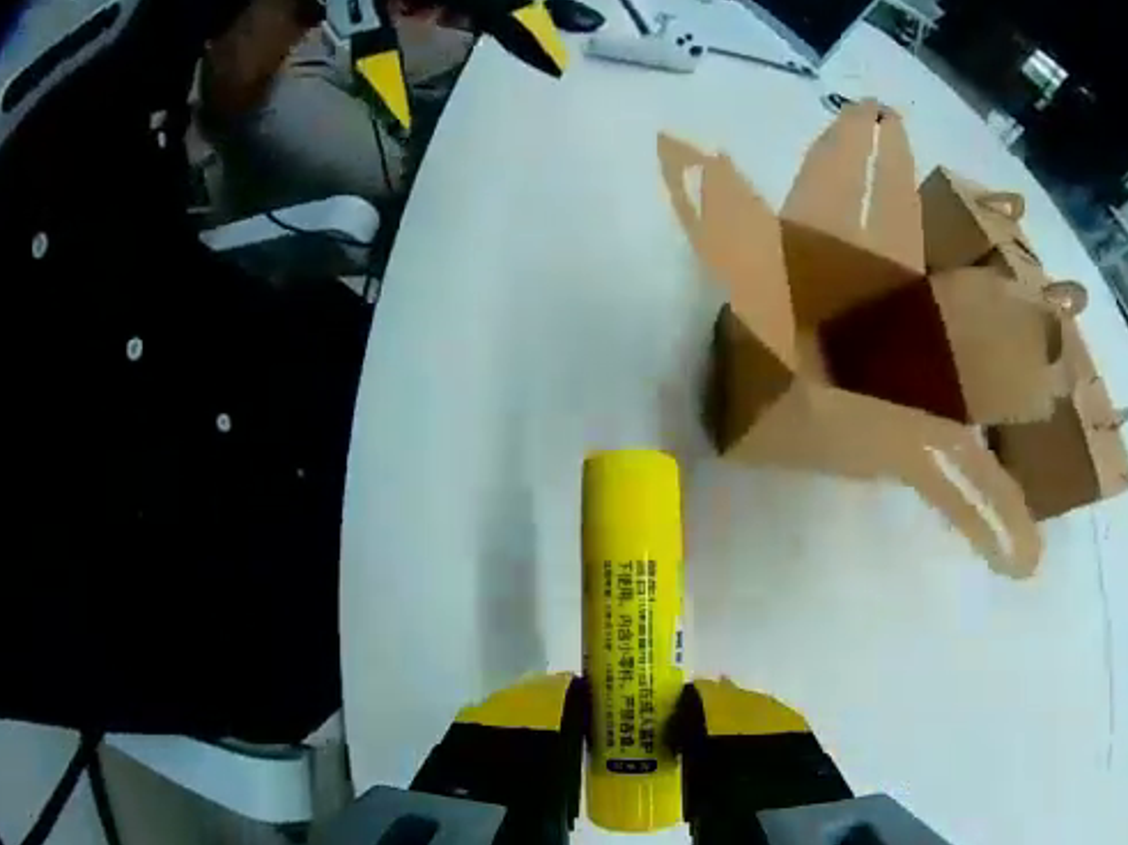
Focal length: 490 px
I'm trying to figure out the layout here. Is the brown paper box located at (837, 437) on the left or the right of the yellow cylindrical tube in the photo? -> right
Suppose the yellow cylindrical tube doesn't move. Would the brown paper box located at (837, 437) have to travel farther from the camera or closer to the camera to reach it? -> closer
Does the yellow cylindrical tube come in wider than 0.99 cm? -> Yes.
